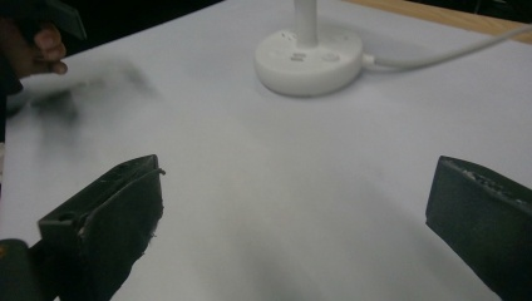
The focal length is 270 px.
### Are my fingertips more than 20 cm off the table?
nope

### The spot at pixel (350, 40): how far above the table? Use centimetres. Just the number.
2.9

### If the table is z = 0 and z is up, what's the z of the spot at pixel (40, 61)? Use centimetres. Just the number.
5.3

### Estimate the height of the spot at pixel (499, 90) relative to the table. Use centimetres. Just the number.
0.0

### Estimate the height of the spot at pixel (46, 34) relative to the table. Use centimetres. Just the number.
8.2

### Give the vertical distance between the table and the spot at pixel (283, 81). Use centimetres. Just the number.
2.0

